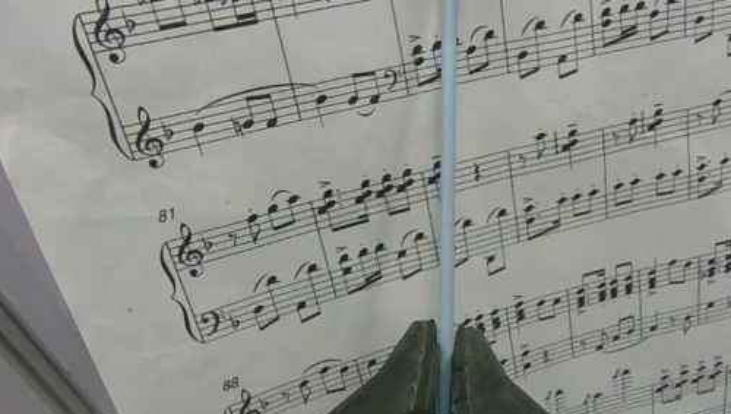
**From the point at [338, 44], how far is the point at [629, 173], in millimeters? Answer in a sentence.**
A straight line from the point at [338, 44] to the point at [629, 173] would be 77 millimeters long.

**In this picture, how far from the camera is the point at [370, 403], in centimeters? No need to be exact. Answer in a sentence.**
The point at [370, 403] has a depth from the camera of 9 centimeters.

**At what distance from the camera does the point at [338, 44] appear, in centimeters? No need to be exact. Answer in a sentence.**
Looking through the camera, the point at [338, 44] is about 13 centimeters away.

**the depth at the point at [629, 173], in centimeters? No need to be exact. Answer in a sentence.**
Measured from the camera, the point at [629, 173] is 15 centimeters away.

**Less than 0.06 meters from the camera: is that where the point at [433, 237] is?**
nope

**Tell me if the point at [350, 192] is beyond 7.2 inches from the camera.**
nope

